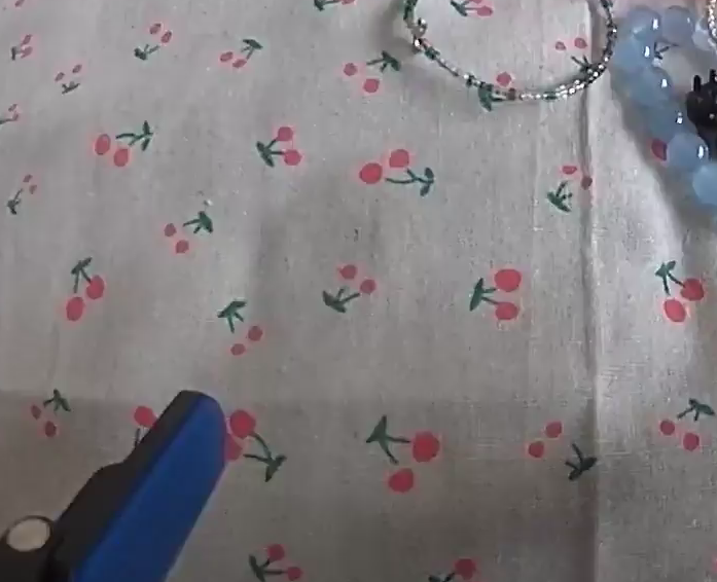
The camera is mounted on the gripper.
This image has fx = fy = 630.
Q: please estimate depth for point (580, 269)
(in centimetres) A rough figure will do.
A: around 14 centimetres
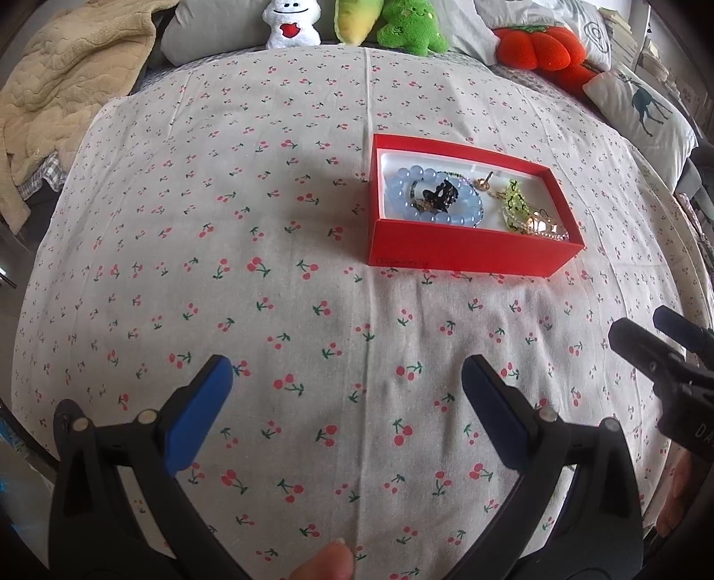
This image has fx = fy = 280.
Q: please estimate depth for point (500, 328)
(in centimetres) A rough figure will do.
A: around 18 centimetres
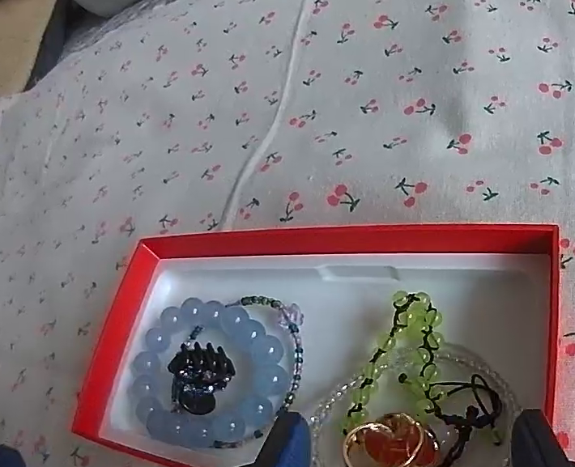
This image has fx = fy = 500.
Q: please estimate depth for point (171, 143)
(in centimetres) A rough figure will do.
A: around 38 centimetres
